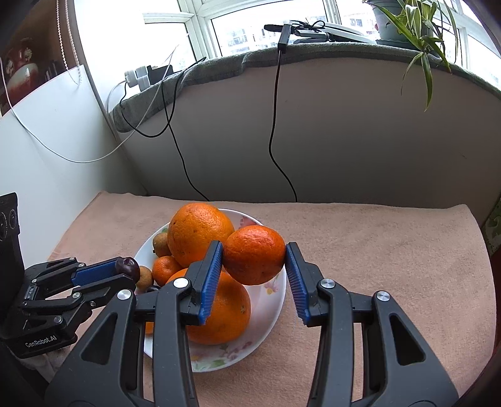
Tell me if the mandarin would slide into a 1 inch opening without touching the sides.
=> no
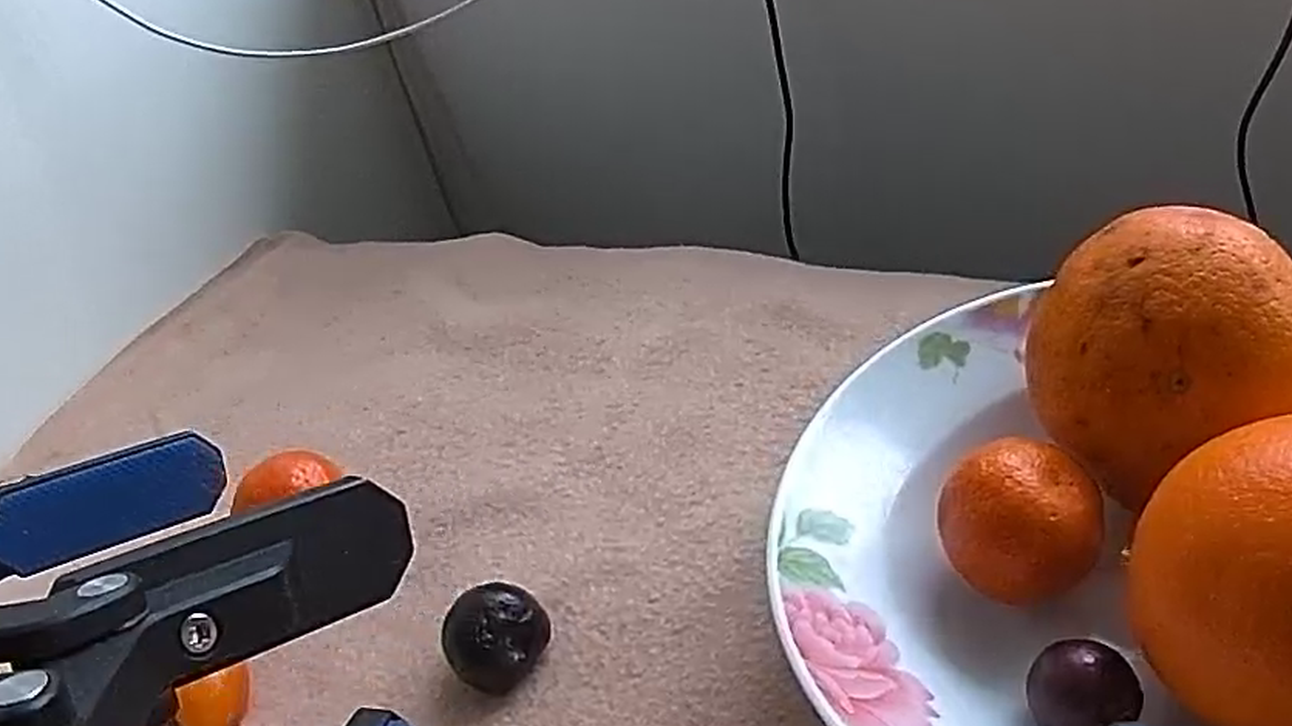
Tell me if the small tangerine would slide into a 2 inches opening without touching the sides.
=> yes
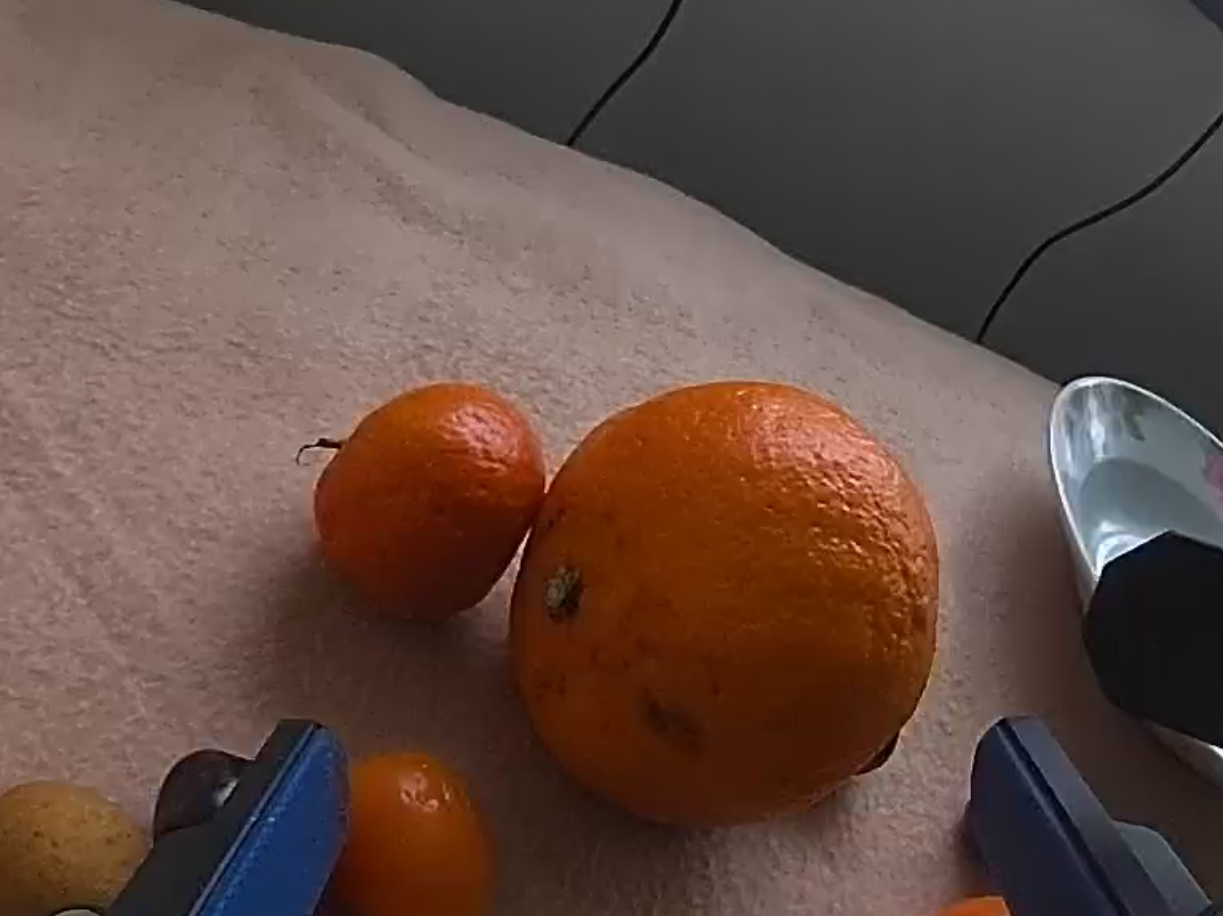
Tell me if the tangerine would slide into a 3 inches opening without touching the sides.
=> yes
